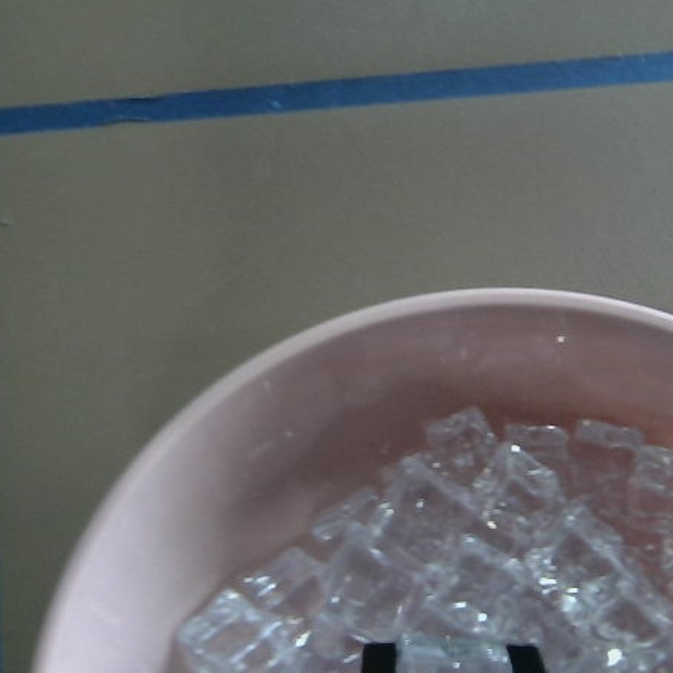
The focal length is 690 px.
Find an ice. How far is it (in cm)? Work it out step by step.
Position in the image: (356, 508)
Edges: (313, 534), (377, 496)
Size in the image = sqrt((377 - 313)^2 + (534 - 496)^2) = 74 px
Real size ≈ 2.3 cm
Depth = focal length * real size / size in the image = 690 * 2.3 / 74 = 21.4 cm
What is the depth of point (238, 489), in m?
0.189
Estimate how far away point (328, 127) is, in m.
0.245
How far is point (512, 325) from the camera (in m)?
0.162
